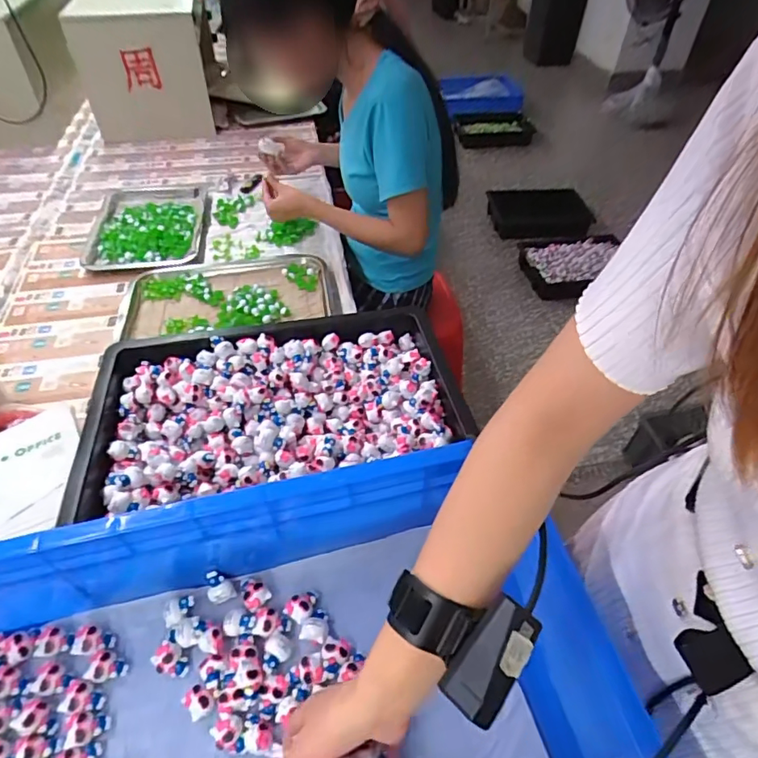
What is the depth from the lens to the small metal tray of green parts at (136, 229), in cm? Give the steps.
Edges: (89, 233), (202, 226)
Actual size across the line of sight ≈ 23.6 cm
Apparent size = sqrt((202 - 89)^2 + (233 - 226)^2) = 113 px
Focal length ≈ 510 px
Depth = focal length * actual size / apparent size = 510 * 23.6 / 113 = 106.5 cm
